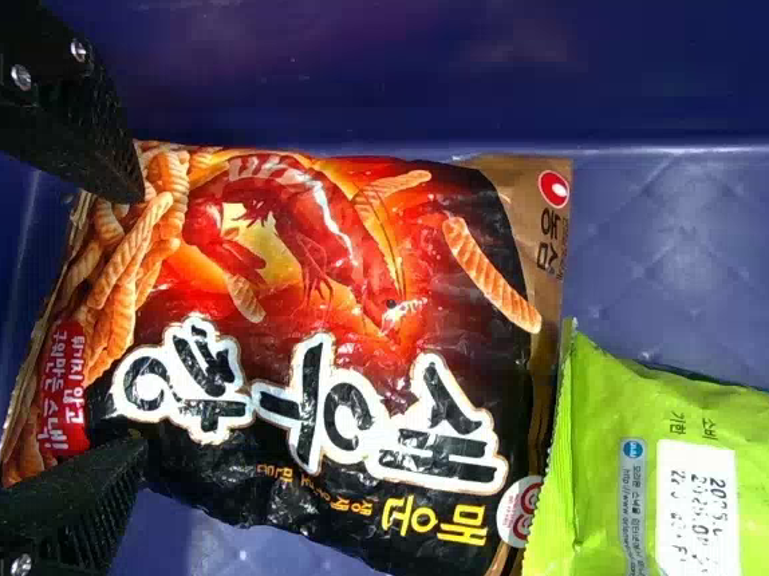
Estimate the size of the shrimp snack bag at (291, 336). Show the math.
Actual size ≈ 18.4 cm
Edges: (56, 289), (552, 389)
Size in the image = sqrt((552 - 56)^2 + (389 - 289)^2) = 506 px
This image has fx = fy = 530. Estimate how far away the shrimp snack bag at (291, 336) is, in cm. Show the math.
Distance from the camera = focal length * actual size / size in the image = 530 * 18.4 / 506 = 19.3 cm
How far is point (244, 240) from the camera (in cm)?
19.0
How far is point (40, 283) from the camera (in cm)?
26.1
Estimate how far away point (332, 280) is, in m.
0.18
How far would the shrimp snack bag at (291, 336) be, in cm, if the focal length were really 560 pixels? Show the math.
Distance from the camera = focal length * actual size / size in the image = 560 * 18.4 / 506 = 20.4 cm
